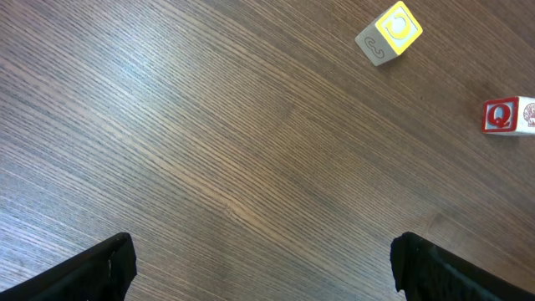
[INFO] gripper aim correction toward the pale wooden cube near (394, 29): right by 93 mm, up by 65 mm
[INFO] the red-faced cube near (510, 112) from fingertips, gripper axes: right by 205 mm, up by 2 mm, forward by 149 mm
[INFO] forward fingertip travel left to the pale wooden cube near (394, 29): 147 mm
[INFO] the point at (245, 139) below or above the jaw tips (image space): above
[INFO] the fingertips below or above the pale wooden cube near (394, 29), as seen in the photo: below
